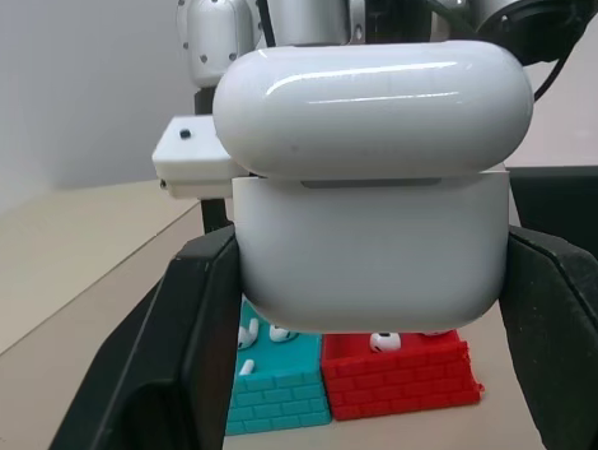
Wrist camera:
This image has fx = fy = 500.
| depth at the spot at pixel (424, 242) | 0.086 metres |
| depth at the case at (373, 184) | 0.086 metres |
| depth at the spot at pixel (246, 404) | 0.245 metres |
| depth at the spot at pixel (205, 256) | 0.082 metres |
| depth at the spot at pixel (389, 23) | 0.299 metres |
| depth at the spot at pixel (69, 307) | 0.426 metres |
